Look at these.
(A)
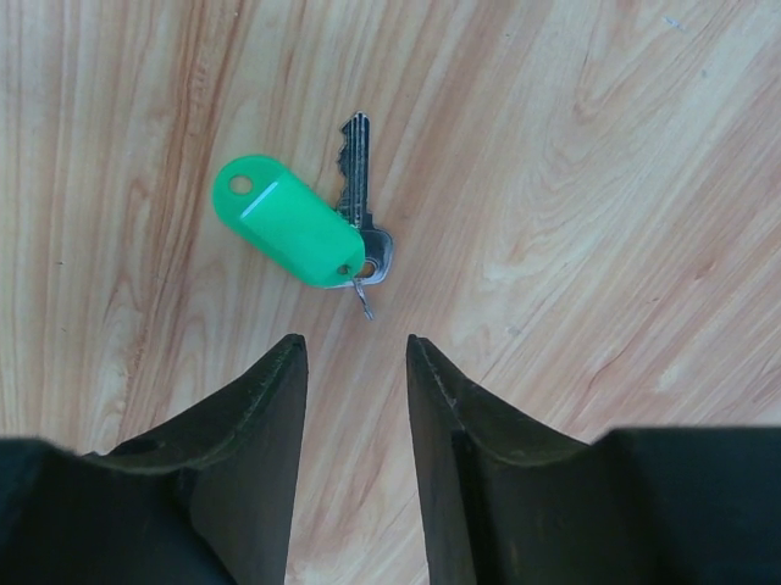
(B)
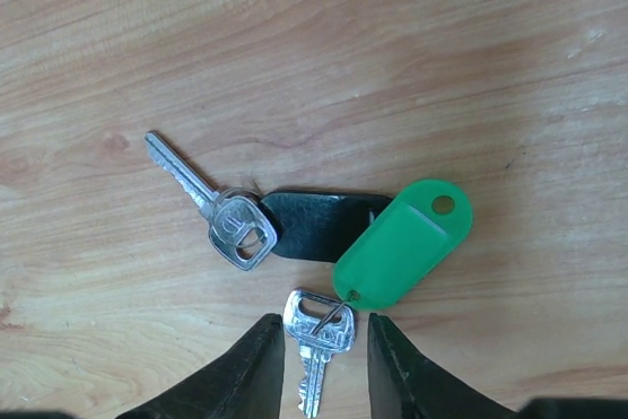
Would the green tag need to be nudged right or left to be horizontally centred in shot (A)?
Right.
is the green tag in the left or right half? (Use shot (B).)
Right.
